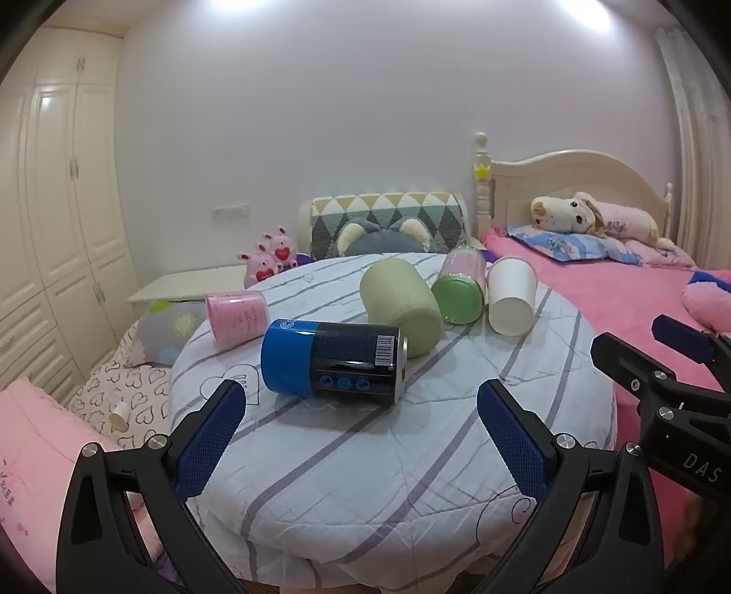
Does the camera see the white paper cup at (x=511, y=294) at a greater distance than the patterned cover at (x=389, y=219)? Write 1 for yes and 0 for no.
0
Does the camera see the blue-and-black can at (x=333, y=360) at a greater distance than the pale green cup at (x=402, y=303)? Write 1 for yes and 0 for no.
0
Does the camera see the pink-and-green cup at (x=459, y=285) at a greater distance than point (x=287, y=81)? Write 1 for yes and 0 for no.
0
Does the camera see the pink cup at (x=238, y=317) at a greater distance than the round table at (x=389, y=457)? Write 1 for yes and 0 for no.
1
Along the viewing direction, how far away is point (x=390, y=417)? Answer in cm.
20 cm
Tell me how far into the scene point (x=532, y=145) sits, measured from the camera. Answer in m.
1.06 m
